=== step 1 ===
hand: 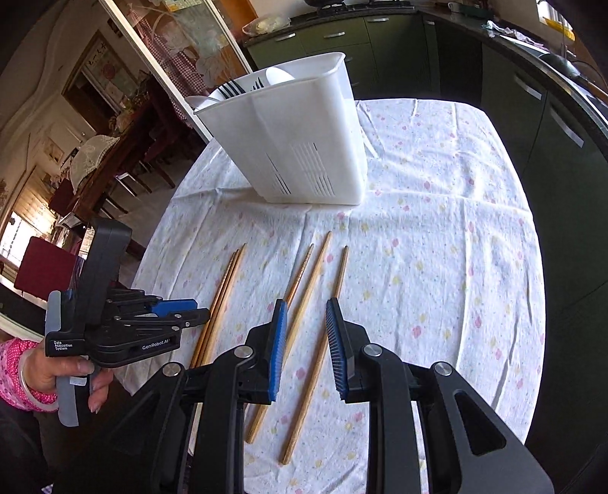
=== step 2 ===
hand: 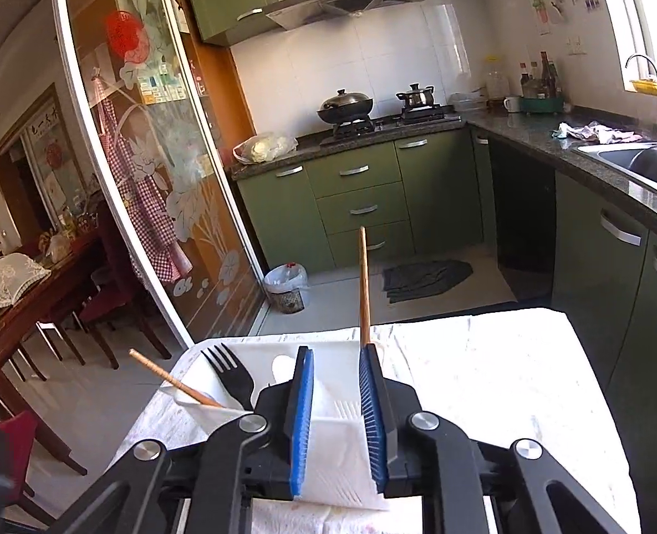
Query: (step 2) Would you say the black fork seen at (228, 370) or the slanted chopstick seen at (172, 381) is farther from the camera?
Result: The black fork, I'd say.
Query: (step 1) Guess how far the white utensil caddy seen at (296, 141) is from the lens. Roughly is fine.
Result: Roughly 0.19 m from the viewpoint.
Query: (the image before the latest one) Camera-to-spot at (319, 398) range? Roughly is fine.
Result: It's 0.18 m away.
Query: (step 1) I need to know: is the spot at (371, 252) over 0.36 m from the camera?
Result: no
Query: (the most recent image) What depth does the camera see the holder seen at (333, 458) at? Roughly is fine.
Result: 0.19 m from the camera.
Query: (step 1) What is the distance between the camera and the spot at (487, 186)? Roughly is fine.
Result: 0.21 m.
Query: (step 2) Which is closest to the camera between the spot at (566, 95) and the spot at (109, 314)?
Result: The spot at (566, 95), by the look of it.
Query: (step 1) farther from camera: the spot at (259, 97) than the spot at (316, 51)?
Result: no
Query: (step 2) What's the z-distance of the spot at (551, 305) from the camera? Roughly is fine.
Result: 0.94 m, roughly.
